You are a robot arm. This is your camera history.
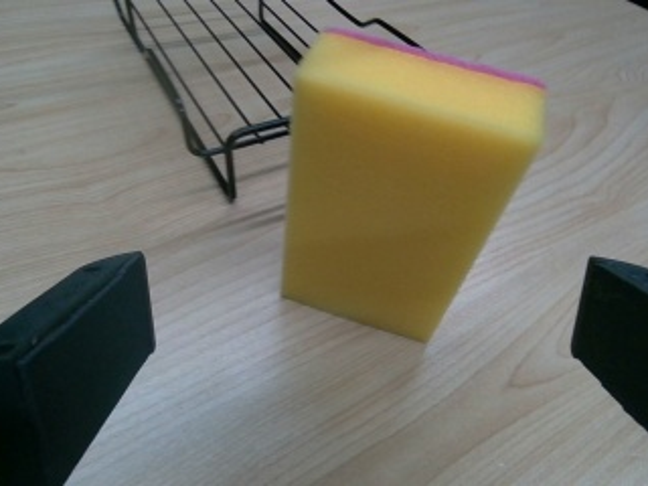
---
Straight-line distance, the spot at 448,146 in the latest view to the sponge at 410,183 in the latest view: 0.017 m.
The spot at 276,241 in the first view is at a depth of 0.221 m.
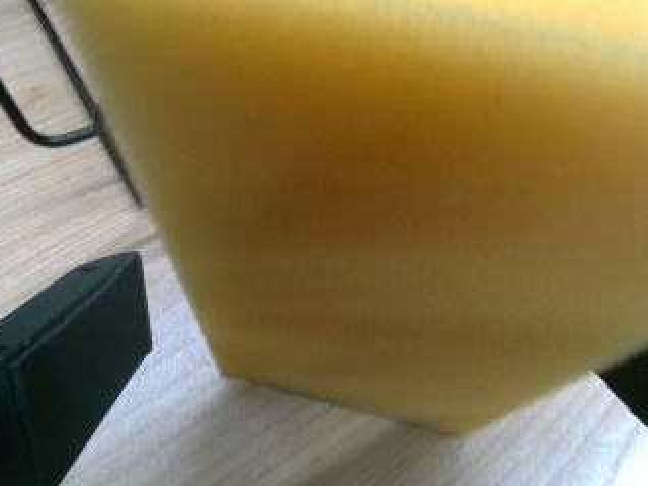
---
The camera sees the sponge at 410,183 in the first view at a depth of 0.134 m.
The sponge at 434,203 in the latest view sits 0.046 m from the camera.
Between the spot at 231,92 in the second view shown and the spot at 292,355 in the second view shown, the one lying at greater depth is the spot at 292,355 in the second view shown.
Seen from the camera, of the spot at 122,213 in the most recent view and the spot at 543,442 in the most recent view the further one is the spot at 122,213 in the most recent view.
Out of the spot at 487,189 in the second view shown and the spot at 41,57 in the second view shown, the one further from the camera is the spot at 41,57 in the second view shown.
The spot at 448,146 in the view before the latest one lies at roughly 0.121 m from the camera.
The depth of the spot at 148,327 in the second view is 0.093 m.
